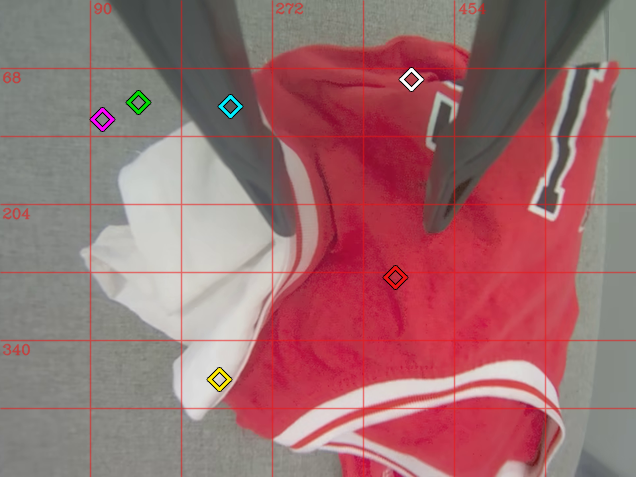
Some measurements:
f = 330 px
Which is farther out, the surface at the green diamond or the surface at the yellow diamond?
the surface at the green diamond
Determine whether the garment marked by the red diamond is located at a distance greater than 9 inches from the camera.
no
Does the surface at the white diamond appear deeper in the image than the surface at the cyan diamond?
yes
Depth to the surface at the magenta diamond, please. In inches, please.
6.0 inches
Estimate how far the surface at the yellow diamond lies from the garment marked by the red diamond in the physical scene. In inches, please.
2.9 inches
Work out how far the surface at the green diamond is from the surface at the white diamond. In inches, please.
4.8 inches
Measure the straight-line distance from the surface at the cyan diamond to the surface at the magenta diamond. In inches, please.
4.7 inches
